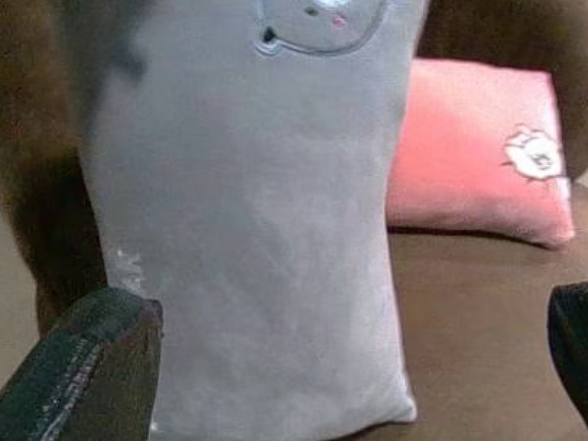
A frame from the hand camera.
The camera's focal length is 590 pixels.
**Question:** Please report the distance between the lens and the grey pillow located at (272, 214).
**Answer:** 15.3 inches

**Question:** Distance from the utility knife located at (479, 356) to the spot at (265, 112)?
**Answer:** no utility knife visible

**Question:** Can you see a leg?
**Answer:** no

